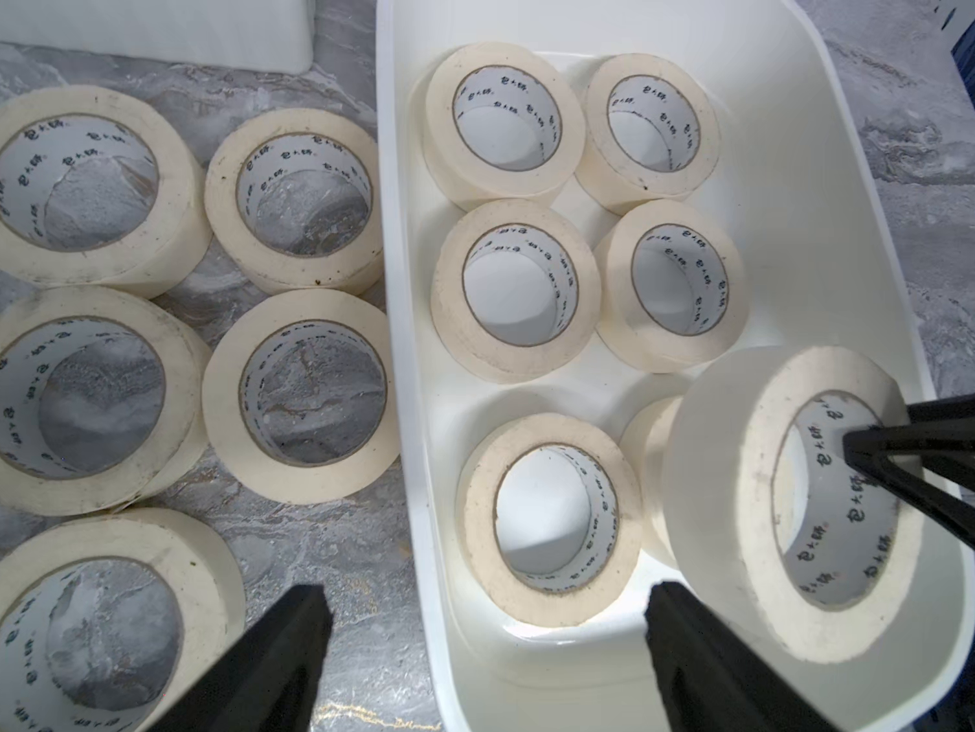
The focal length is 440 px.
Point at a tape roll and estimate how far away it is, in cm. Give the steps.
Location: (46, 131)
Endpoints: (72, 284), (94, 87)
Apparent size = sqrt((94 - 72)^2 + (284 - 87)^2) = 198 px
Physical size ≈ 11.3 cm
Depth = focal length * physical size / apparent size = 440 * 11.3 / 198 = 25.1 cm
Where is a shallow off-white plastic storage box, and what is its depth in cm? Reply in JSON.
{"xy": [546, 697], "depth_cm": 26.4}
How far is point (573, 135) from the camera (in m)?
0.314
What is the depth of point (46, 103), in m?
0.246
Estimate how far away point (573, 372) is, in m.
0.318
